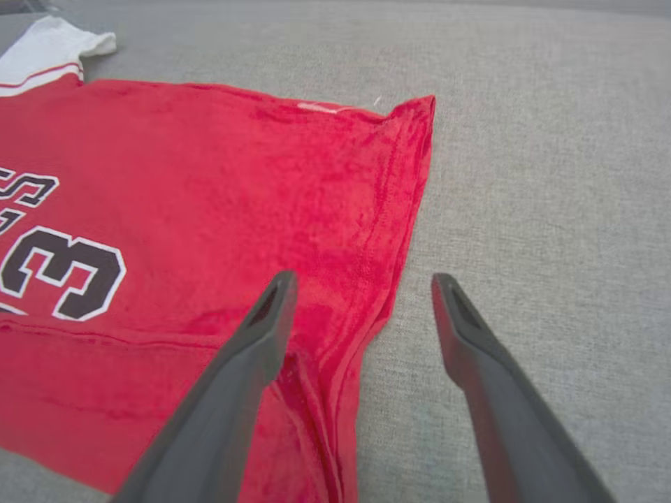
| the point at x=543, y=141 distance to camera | 20 cm |
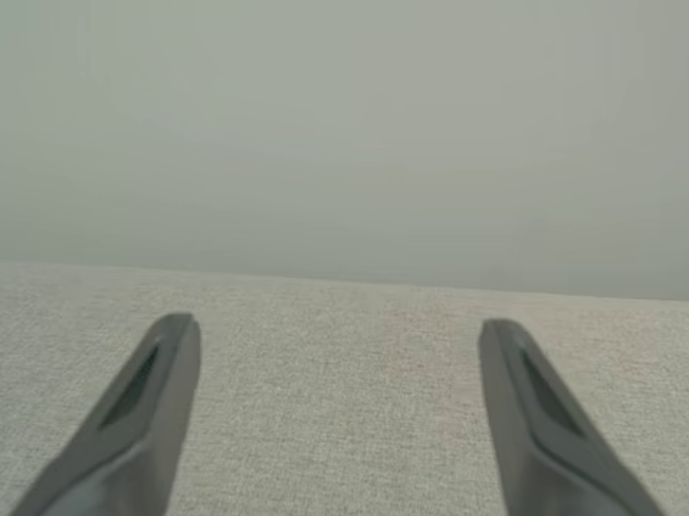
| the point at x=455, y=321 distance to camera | 43 cm |
